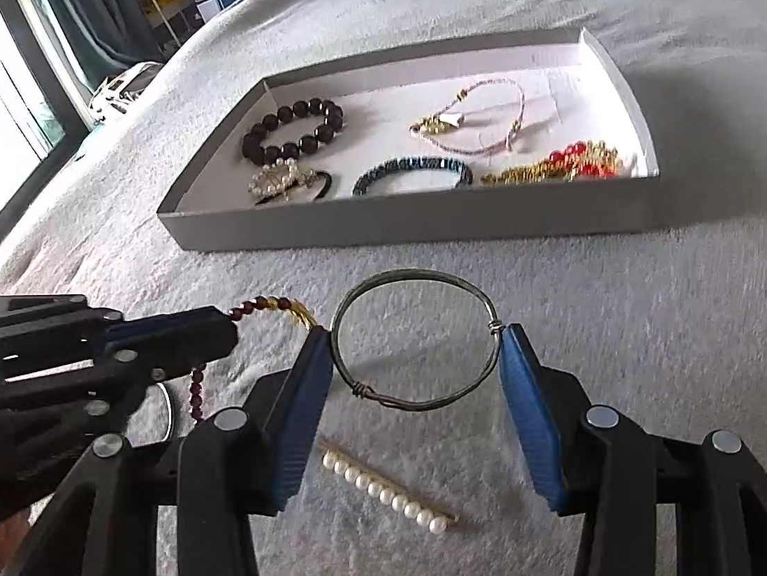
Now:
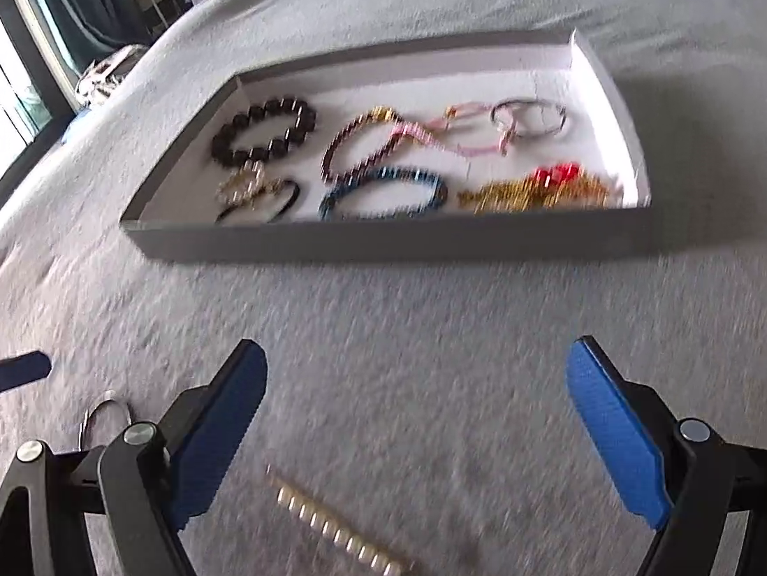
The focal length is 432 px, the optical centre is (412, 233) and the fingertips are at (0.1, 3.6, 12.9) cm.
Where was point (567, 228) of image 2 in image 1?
[586, 197]
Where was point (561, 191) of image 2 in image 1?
[578, 168]
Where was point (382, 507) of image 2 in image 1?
[425, 464]
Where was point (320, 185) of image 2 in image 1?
[351, 175]
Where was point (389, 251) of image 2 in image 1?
[420, 228]
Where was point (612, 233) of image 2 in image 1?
[627, 201]
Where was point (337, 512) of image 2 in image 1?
[382, 472]
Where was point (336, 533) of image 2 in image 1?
[381, 493]
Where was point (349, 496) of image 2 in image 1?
[393, 456]
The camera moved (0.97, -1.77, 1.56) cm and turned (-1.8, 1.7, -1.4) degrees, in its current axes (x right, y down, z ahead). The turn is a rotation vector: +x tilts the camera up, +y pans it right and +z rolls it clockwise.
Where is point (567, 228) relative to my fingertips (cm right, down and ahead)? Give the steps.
Same point in image 1: (586, 197)
Lens distortion: small
Without the rotation = (586, 197) rotated by (1.8, -1.7, 1.4) degrees = (573, 188)
Disparity in y = 188 − 228 = -40 px
Pixels from centre = 188 − 233 = -45 px
Depth = (focal length × move down − pixels from centre × move ahead) / disparity = (432 × (-1.77) − (-45) × 1.56) / (-40) = (-764.64 − (-70.2)) / (-40) = -694.44 / (-40) = 17.4 cm
Right of the camera ≈ 6.6 cm
Down from the camera ≈ -0.2 cm
Offset = (right, down, depth) − fingertips = (6.6, -0.2, 17.4) − (0.1, 3.6, 12.9) = (6.5, -3.8, 4.5) cm
Between the fingers? no
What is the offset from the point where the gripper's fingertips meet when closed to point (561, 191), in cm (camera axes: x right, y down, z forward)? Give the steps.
Same point in image 1: (578, 168)
Lens distortion: small
Without the rotation = (578, 168) rotated by (1.8, -1.7, 1.4) degrees = (566, 159)
Disparity in y = 159 − 191 = -32 px
Pixels from centre = 159 − 233 = -74 px
Depth = (focal length × move down − pixels from centre × move ahead) / disparity = (432 × (-1.77) − (-74) × 1.56) / (-32) = (-764.64 − (-115.44)) / (-32) = -649.2 / (-32) = 20.3 cm
Right of the camera ≈ 7.4 cm
Down from the camera ≈ -2.1 cm
Offset = (right, down, depth) − fingertips = (7.4, -2.1, 20.3) − (0.1, 3.6, 12.9) = (7.3, -5.7, 7.4) cm
Between the fingers? no
